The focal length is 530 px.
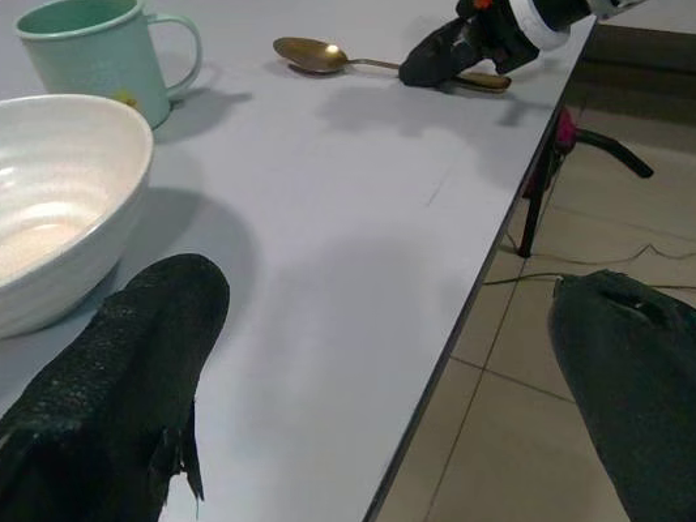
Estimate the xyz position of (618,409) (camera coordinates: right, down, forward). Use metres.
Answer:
(0.040, 0.022, 0.080)

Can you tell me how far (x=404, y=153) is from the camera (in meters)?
0.328

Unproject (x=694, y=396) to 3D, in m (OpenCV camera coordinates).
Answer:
(0.042, 0.017, 0.066)

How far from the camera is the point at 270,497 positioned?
7.41 inches

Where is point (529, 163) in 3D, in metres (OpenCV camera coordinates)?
(0.107, -0.057, 0.312)

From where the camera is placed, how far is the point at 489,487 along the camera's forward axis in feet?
2.812

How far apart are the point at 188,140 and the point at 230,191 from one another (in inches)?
2.71

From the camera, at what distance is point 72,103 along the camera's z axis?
263 mm

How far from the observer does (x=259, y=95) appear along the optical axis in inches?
15.31

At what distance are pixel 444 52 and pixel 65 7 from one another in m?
0.255

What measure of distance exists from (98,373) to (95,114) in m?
0.237

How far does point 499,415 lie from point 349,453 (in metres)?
0.812

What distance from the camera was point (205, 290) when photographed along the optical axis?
0.089 metres

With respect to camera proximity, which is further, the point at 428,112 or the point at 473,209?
the point at 428,112

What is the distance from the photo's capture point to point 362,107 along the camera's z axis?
368mm

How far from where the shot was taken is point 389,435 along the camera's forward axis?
0.202 metres

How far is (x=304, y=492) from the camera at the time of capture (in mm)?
188

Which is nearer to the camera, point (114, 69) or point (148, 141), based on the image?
point (148, 141)

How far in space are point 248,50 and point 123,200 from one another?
292 millimetres

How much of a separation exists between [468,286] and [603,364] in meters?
0.167

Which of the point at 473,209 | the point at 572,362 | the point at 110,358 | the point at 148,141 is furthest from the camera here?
the point at 473,209

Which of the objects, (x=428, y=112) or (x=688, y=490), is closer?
(x=688, y=490)

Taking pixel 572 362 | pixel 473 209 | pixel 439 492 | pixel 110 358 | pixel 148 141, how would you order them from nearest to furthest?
pixel 110 358 → pixel 572 362 → pixel 148 141 → pixel 473 209 → pixel 439 492
